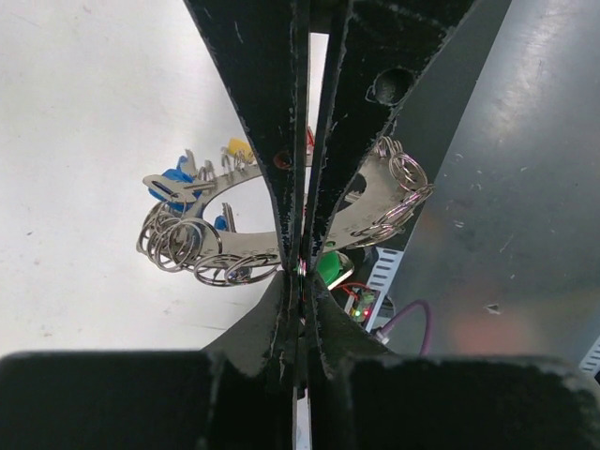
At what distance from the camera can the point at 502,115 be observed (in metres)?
0.410

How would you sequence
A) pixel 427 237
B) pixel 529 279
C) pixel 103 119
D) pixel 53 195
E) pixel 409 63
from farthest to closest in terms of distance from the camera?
pixel 529 279
pixel 427 237
pixel 53 195
pixel 103 119
pixel 409 63

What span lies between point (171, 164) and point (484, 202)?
339 mm

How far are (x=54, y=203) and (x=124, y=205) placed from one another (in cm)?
6.8

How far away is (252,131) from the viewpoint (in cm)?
9.3

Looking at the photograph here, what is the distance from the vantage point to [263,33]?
2.88 inches

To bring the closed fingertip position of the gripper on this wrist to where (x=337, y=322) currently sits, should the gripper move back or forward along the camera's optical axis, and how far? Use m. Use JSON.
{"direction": "back", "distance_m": 0.056}

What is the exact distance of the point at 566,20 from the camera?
1.232 ft

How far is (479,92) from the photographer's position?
398 millimetres

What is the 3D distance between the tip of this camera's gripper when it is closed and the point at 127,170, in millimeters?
314

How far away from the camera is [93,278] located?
1.479ft

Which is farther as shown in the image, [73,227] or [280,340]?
[73,227]

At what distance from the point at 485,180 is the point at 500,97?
3.43 inches

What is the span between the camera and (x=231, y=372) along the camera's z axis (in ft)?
0.132

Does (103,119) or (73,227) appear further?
(73,227)

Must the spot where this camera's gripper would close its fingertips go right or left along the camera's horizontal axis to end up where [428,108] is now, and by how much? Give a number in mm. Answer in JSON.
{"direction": "right", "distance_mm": 126}

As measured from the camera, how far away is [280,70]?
8.0 cm

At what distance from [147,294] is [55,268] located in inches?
3.91

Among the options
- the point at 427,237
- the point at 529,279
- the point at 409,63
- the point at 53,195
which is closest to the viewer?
the point at 409,63

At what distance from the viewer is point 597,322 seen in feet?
1.792

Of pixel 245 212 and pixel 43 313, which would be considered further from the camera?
pixel 43 313

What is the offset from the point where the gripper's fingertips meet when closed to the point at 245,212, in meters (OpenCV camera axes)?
(-0.059, -0.033, 0.282)

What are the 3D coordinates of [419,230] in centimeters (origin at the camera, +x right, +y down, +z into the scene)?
(13.6, 0.6, 46.0)

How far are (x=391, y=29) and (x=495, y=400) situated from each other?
62 mm

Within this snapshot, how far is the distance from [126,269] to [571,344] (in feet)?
1.957

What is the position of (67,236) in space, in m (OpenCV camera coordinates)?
(-0.243, 0.012, 0.427)

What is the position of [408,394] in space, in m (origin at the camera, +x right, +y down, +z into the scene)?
(0.009, 0.013, 0.032)
